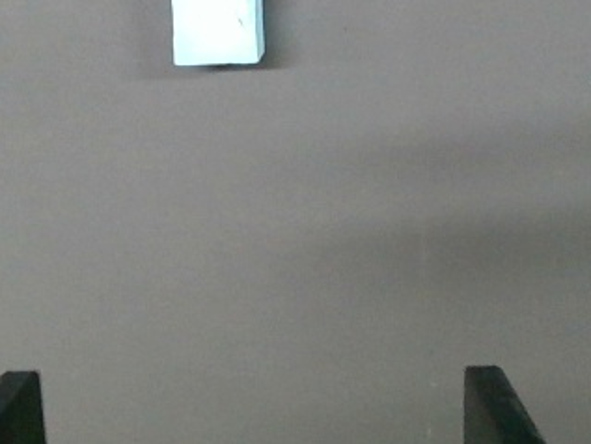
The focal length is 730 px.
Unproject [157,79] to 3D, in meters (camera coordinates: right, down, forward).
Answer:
(-0.106, -0.109, 0.545)

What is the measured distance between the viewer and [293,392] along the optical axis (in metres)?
0.629

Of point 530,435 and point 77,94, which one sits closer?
point 530,435

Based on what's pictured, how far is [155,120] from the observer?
21.88 inches

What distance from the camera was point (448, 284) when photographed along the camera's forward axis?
593mm

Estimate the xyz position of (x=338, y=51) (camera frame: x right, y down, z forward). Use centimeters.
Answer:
(3.2, -12.9, 53.4)

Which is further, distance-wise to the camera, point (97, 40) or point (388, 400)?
point (388, 400)

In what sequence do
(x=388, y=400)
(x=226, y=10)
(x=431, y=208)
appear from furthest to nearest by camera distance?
1. (x=388, y=400)
2. (x=431, y=208)
3. (x=226, y=10)

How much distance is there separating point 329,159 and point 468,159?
0.108 metres

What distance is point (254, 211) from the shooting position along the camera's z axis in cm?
57.7

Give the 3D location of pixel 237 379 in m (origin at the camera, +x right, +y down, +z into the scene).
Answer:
(-0.049, 0.131, 0.627)

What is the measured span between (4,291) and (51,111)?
0.160 metres

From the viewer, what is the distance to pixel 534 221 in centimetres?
57.3

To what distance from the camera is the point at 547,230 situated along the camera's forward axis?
575mm

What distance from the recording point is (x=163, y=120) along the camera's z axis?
0.556 meters

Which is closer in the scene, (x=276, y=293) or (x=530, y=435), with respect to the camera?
(x=530, y=435)

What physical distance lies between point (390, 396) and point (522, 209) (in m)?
0.193

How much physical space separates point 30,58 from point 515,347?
1.483 ft

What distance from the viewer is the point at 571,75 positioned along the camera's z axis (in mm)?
534

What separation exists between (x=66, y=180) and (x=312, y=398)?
27.3cm

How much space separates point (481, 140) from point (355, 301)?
16.5 centimetres

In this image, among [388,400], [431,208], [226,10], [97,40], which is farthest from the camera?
[388,400]

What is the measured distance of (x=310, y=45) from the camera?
53.4 cm
